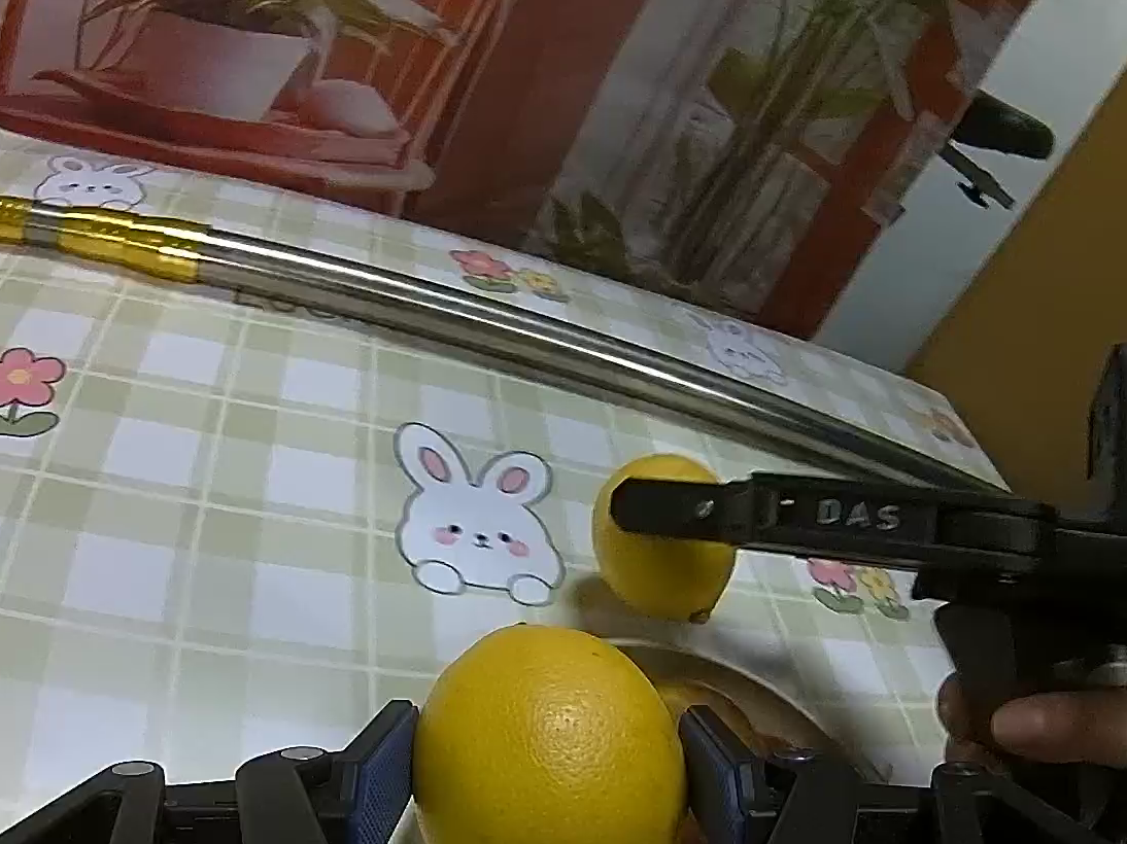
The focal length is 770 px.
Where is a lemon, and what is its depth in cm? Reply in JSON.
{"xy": [545, 764], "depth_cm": 11.8}
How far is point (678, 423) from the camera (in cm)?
43.5
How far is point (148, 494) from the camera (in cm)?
24.9
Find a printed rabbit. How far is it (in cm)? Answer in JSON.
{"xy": [465, 531], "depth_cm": 30.6}
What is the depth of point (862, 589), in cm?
40.6
